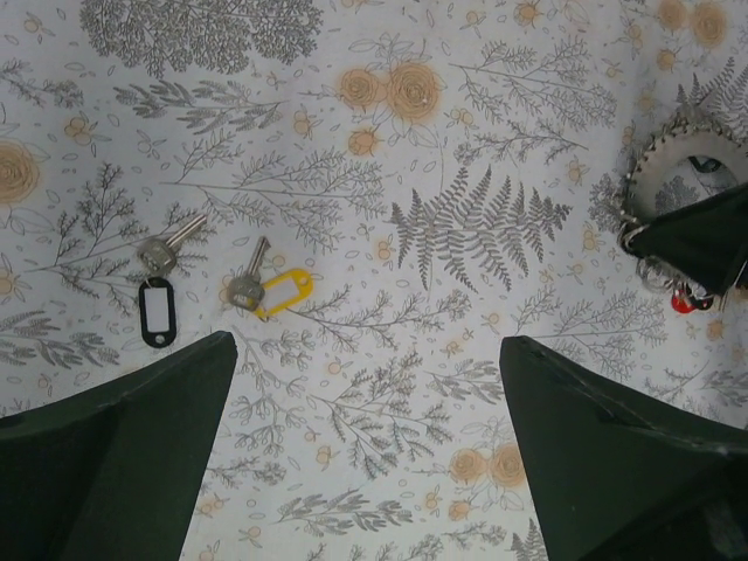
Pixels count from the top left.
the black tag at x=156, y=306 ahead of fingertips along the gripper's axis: 104 millimetres
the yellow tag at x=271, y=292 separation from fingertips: 190 millimetres
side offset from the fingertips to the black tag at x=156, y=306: 145 millimetres to the left
